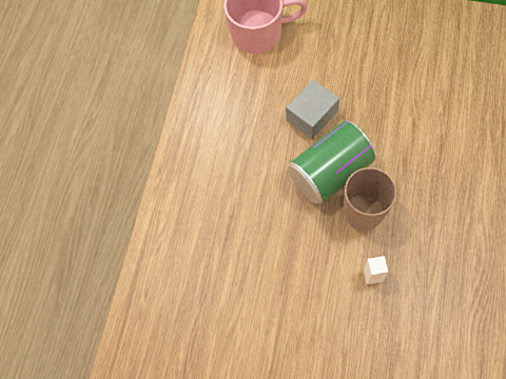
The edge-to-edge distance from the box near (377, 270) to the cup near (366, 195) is 0.05 m.
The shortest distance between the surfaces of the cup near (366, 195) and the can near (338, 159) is 0.01 m.
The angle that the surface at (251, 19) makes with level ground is 0 deg.
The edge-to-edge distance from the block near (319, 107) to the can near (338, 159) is 0.02 m.
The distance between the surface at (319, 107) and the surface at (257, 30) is 0.15 m.
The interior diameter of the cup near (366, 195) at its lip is 0.06 m.
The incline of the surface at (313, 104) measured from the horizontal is 0 deg.
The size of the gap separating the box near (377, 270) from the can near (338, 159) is 0.11 m.
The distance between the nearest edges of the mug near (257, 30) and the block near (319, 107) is 0.10 m.
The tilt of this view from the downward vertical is 22 deg.
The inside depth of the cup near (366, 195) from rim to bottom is 0.08 m.
